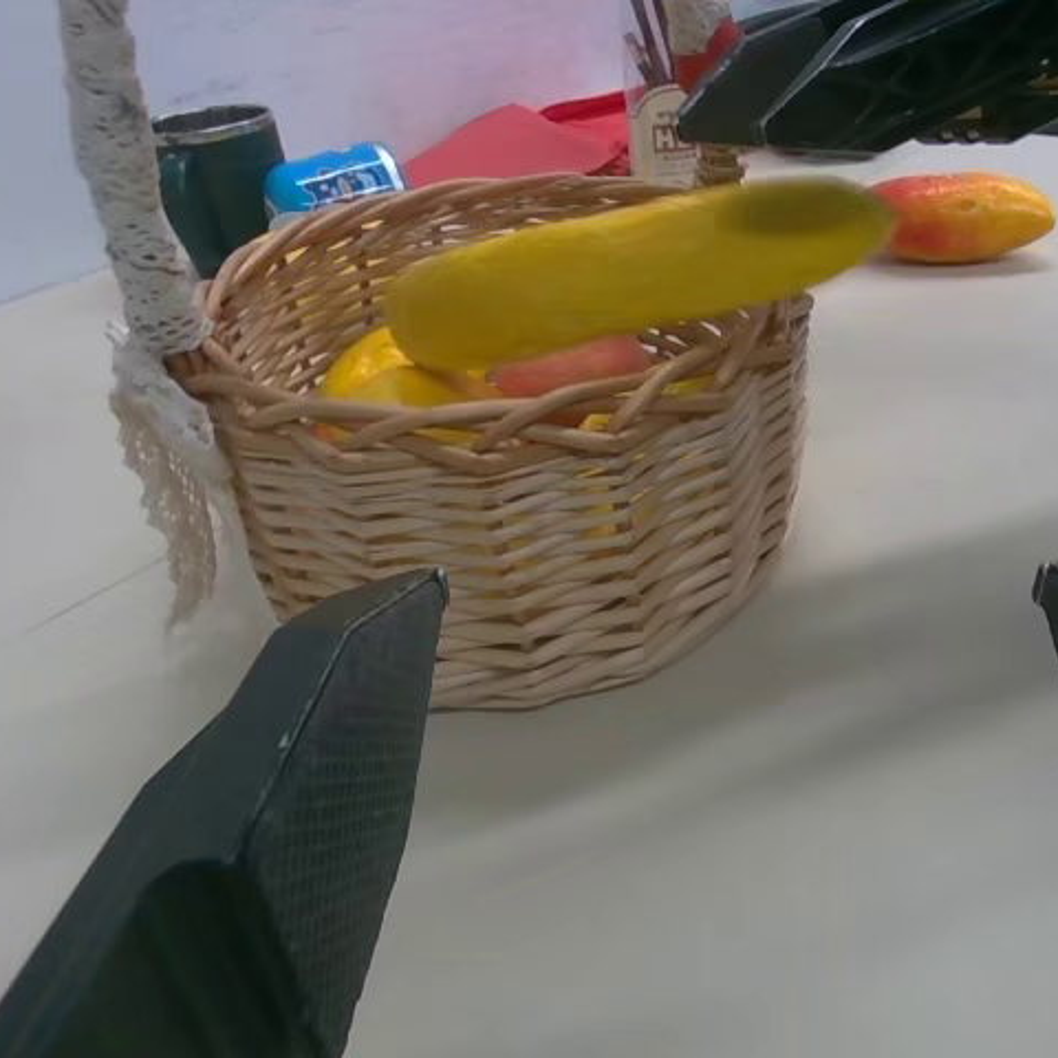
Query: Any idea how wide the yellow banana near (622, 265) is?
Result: About 3.1 cm, judging by the image.
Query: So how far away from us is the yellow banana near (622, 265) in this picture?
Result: About 21.5 cm.
